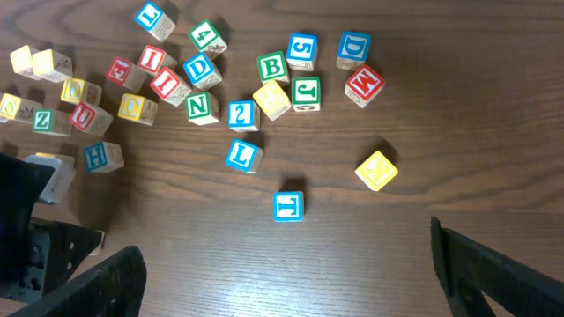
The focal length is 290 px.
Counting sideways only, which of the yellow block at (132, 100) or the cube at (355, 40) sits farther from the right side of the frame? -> the yellow block
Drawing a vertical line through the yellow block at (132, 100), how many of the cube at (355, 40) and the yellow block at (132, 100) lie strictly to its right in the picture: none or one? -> one
